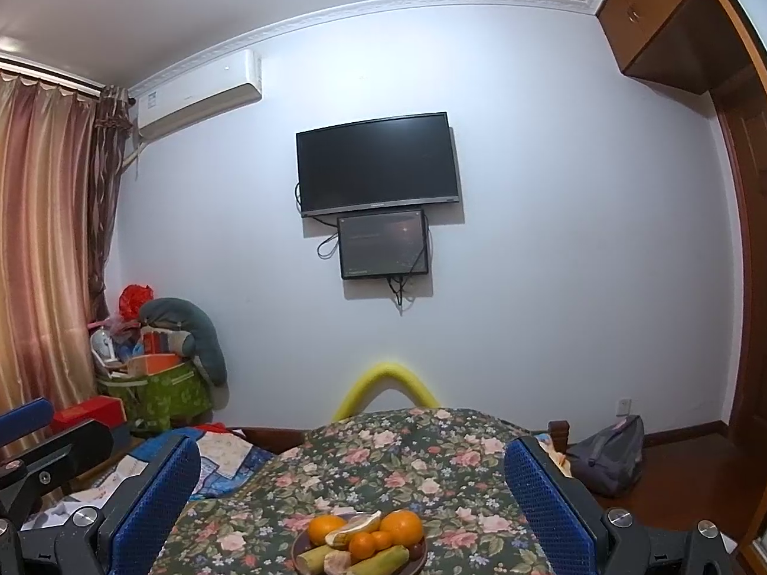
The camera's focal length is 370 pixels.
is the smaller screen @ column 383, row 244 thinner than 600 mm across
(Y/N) Y
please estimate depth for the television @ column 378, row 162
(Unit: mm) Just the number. 1514
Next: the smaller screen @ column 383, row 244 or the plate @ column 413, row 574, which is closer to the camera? plate
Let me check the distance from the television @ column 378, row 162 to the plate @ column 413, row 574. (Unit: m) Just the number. 1.568
